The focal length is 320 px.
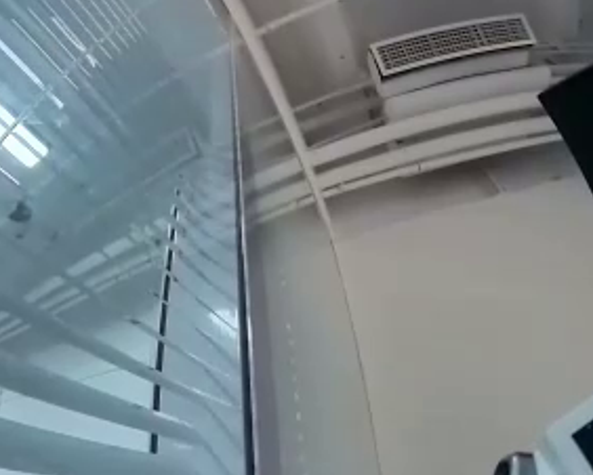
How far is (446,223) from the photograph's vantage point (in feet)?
6.989

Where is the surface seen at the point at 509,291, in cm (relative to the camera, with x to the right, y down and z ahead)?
(125.4, 24.5, 173.8)

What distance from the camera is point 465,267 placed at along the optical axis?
1.895 m

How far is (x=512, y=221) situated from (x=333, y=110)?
1.402 meters

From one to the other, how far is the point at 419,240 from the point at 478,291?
49.1cm

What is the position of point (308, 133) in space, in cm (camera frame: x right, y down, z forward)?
(9.1, -74.3, 234.8)

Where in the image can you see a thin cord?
(242,337)

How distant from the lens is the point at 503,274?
1.813 m

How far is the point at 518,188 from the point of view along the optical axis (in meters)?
2.189

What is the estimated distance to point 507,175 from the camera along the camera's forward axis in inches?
89.78

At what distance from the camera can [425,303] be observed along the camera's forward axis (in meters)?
1.805

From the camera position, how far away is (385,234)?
219.1 cm

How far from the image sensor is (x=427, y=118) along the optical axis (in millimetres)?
1891
